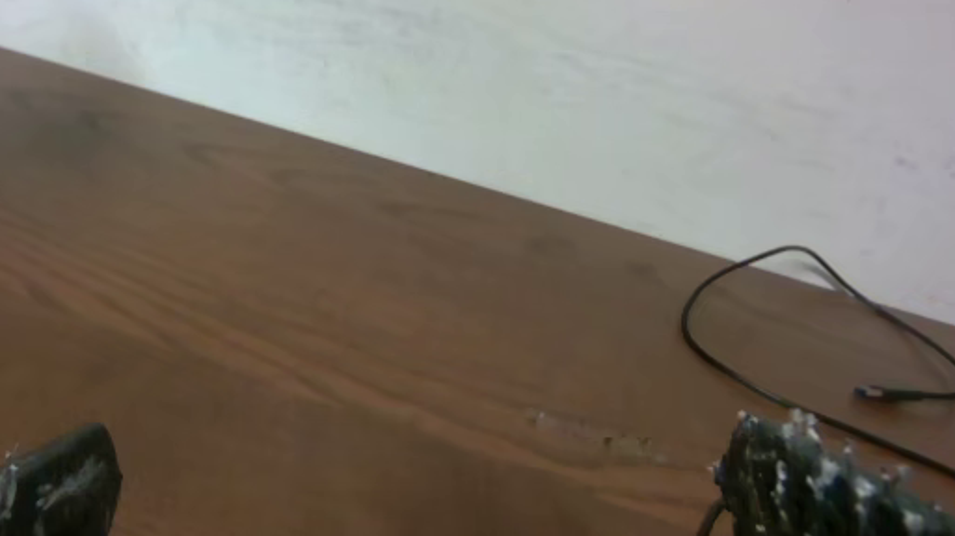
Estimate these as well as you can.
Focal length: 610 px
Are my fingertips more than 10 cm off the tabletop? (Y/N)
Y.
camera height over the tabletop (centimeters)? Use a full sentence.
The camera is 24.5 cm above the tabletop.
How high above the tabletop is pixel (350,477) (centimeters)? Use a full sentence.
Measured up from the tabletop, pixel (350,477) is at 0.0 cm.
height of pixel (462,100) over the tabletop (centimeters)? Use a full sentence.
Pixel (462,100) is 7.8 cm above the tabletop.
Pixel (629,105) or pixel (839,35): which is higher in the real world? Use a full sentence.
The one that's higher is pixel (839,35).
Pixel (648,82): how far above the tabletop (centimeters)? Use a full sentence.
Relative to the tabletop, the height of pixel (648,82) is 13.8 cm.
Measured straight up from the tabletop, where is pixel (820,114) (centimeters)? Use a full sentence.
Measured up from the tabletop, pixel (820,114) is at 14.9 cm.
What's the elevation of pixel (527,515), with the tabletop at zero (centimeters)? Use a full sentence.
Measured up from the tabletop, pixel (527,515) is at 0.0 cm.
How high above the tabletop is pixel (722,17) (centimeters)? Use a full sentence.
Pixel (722,17) is 20.4 cm above the tabletop.
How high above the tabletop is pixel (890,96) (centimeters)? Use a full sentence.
Measured up from the tabletop, pixel (890,96) is at 17.6 cm.
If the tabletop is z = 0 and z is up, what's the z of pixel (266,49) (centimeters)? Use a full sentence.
Measured up from the tabletop, pixel (266,49) is at 7.7 cm.
